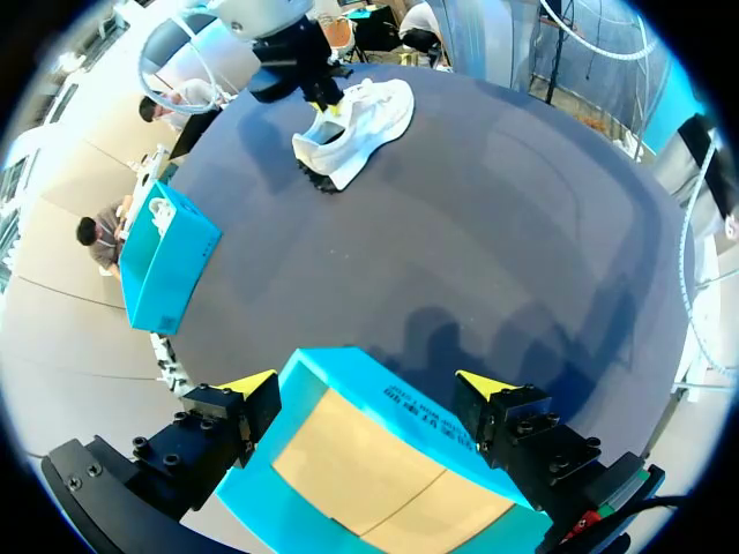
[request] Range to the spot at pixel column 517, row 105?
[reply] Somewhere near 34.1 centimetres.
